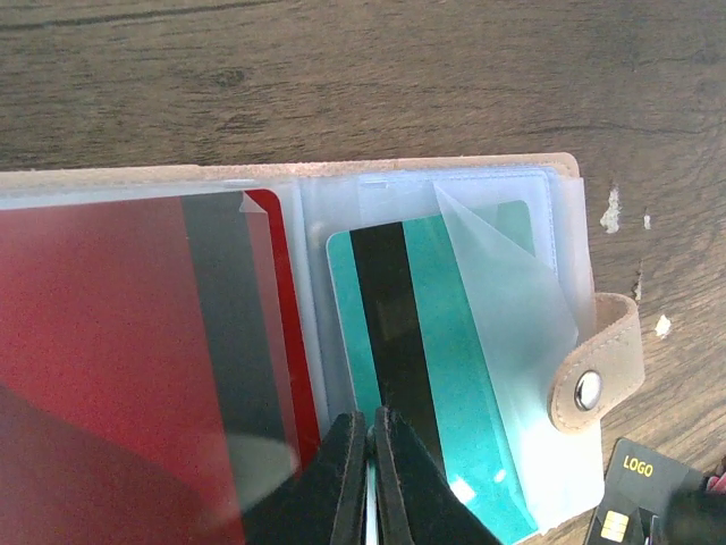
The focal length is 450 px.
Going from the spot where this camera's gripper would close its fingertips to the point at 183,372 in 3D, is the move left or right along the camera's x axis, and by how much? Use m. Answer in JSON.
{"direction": "left", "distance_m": 0.033}

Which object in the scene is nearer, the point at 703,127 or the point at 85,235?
the point at 85,235

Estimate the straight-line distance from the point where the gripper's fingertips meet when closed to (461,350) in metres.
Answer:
0.03

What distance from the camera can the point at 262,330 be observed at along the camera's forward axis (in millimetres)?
84

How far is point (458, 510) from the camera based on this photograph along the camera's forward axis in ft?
0.18

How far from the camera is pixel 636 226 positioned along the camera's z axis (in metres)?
0.14

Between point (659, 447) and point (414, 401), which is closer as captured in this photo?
point (414, 401)

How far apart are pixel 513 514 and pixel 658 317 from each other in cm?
8.6

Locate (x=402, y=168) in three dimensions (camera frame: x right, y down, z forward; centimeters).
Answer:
(0.8, -2.6, 10.6)

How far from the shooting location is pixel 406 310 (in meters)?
0.10

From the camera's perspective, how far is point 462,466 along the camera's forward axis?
4.10 inches

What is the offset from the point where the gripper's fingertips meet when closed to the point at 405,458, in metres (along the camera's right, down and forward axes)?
(0.005, -0.006, -0.025)

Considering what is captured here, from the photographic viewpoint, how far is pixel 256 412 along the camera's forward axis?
84 mm

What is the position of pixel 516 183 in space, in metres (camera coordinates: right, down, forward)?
(0.037, -0.023, 0.111)

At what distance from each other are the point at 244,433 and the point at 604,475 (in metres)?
0.12

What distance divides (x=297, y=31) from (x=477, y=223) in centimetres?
5.8

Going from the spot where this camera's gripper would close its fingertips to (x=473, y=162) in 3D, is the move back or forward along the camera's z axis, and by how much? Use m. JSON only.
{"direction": "forward", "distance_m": 0.021}

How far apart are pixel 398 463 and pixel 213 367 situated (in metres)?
0.04

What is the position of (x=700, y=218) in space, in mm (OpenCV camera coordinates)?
(119, -21, 157)

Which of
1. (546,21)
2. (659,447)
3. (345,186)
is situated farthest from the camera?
(659,447)

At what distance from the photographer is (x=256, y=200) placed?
0.08 m

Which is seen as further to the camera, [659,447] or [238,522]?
[659,447]

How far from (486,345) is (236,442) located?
0.06 meters

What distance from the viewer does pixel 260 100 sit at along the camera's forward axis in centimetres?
9.4

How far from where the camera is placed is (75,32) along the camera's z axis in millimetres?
80

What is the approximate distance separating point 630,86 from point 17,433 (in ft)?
0.58

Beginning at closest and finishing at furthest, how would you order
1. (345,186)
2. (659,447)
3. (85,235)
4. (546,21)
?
(85,235), (345,186), (546,21), (659,447)
